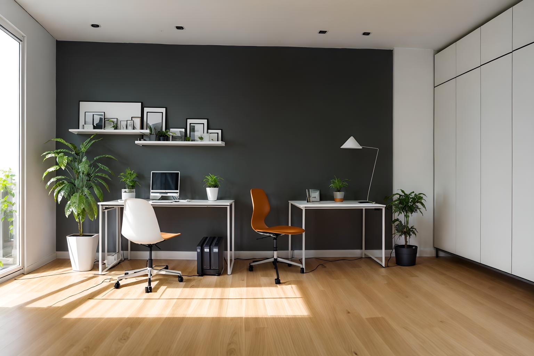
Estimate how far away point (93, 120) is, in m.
4.34
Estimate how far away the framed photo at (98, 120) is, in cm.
433.6
